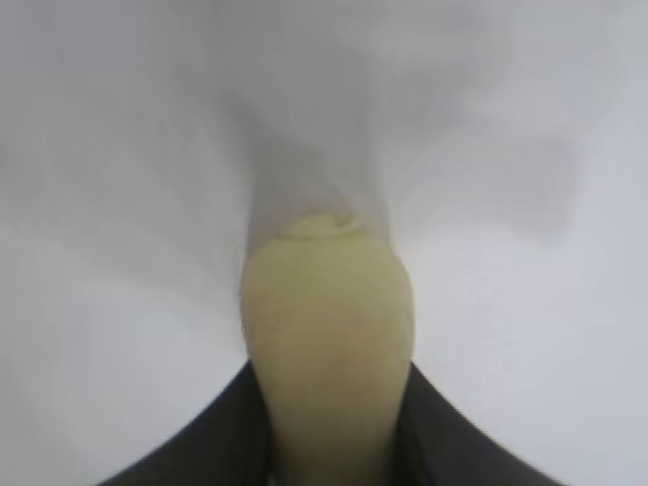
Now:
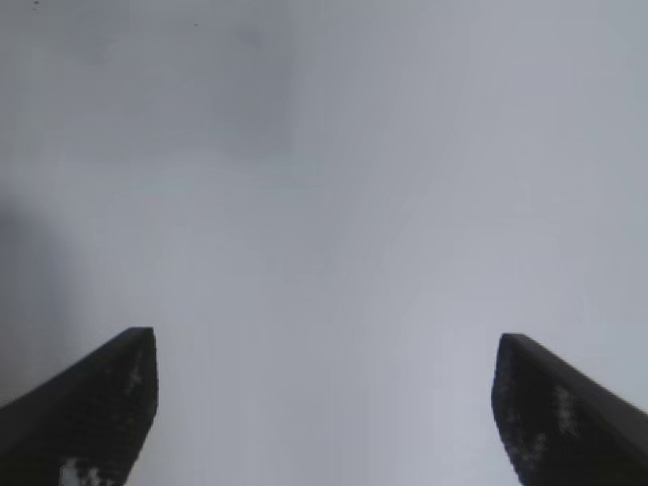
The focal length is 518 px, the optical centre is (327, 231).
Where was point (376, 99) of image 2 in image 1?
out of view
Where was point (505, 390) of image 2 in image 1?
on the gripper
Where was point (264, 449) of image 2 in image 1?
[136, 137]
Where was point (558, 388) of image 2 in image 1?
on the gripper
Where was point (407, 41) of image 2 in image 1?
out of view
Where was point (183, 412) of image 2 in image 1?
out of view
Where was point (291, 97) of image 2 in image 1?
out of view
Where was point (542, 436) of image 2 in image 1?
on the gripper
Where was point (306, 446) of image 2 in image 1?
[232, 131]
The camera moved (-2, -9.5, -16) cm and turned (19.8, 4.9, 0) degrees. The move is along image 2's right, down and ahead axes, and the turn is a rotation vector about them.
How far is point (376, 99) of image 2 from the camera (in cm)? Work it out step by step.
Same point in image 1: out of view, so can't triangulate
Depth ≈ 26.4 cm
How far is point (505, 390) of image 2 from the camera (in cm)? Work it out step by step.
Same point in image 1: it moves with the camera, so can't triangulate
Depth ≈ 11.6 cm
